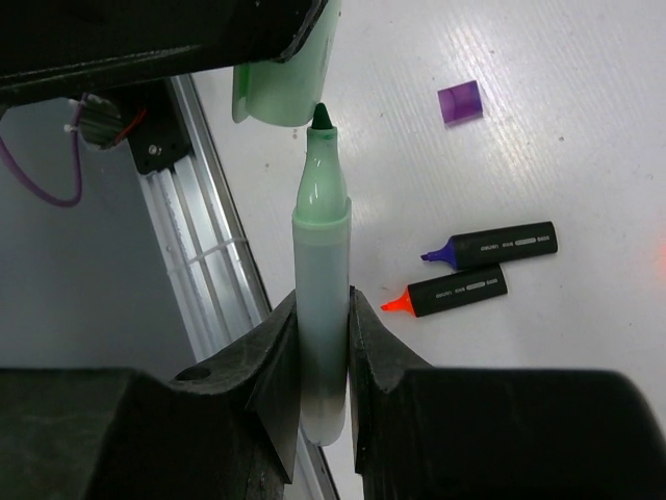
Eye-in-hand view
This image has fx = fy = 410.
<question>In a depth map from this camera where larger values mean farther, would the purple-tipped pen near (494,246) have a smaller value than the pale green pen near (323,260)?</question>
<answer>no</answer>
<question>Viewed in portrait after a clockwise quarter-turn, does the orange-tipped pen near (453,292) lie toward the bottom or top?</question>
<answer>bottom</answer>
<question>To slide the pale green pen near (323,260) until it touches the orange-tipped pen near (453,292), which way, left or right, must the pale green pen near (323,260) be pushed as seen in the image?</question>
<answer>right</answer>
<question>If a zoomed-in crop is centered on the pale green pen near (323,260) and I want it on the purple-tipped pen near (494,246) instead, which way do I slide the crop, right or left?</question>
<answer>right</answer>
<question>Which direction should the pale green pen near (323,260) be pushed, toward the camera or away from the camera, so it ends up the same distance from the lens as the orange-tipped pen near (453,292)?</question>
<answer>away from the camera</answer>
